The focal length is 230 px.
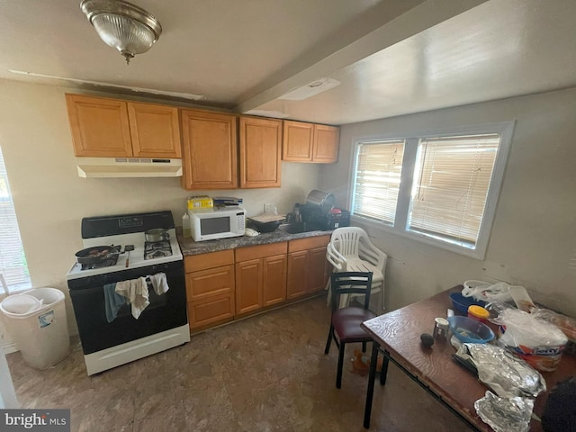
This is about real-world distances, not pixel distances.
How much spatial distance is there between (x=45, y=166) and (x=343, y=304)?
3186mm

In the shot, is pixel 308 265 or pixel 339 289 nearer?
pixel 339 289

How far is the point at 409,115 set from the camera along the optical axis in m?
2.28

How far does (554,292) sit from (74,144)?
3.64 m

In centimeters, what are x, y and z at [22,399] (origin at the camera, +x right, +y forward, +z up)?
(-196, 168, -135)

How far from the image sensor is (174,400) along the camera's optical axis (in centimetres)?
170

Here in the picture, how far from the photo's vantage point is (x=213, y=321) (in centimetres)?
239

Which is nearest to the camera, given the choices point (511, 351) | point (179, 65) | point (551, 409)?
point (551, 409)

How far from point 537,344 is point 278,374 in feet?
5.56

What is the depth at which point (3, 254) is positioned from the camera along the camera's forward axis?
198cm

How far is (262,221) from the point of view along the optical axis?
105 inches

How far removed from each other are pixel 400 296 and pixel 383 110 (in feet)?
6.39

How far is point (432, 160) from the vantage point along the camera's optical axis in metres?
2.17

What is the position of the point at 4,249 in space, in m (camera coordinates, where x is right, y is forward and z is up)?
(-2.47, 1.98, -0.29)

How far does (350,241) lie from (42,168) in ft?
10.3

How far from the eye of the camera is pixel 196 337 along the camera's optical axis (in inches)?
90.8

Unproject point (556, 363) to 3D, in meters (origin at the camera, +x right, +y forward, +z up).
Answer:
(1.31, 1.11, -0.72)

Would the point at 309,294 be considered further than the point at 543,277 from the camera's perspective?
Yes

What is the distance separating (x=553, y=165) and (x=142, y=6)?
243 centimetres

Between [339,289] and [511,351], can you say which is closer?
[511,351]

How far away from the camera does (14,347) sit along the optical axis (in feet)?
6.82

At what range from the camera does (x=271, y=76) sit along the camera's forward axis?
164 centimetres

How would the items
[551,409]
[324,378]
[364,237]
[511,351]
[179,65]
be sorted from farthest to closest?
[364,237], [324,378], [179,65], [511,351], [551,409]
